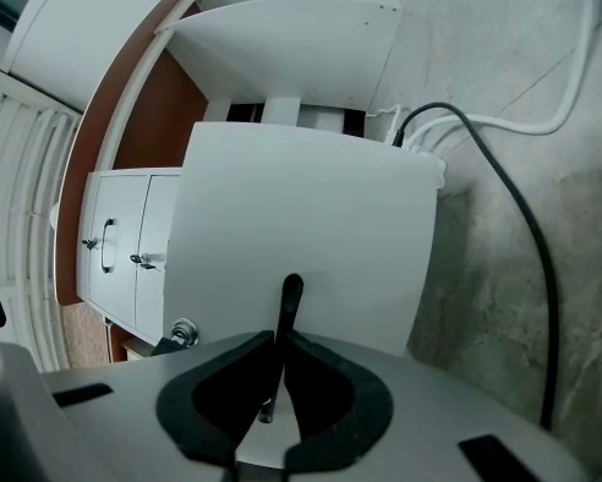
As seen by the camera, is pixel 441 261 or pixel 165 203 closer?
pixel 441 261

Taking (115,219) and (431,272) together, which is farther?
(115,219)

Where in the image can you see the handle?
(288,299)

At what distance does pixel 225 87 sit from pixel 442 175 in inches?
32.54

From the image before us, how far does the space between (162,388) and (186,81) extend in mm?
904

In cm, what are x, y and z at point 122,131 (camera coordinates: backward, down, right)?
(-29.0, -27.3, -42.6)

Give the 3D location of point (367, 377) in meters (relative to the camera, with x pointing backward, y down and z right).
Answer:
(-0.061, 0.052, 0.027)

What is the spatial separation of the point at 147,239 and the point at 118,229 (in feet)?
0.311

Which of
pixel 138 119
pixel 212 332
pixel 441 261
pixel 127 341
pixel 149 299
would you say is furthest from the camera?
pixel 127 341

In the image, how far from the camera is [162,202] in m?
0.255

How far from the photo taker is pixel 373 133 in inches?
22.78

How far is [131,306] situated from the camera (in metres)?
0.256

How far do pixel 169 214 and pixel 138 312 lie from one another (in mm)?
199

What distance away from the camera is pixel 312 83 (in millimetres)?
561

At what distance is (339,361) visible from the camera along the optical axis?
2.86 inches

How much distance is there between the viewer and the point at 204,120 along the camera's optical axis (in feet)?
2.240

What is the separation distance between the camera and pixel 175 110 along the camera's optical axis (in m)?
0.507

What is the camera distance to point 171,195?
0.832 ft
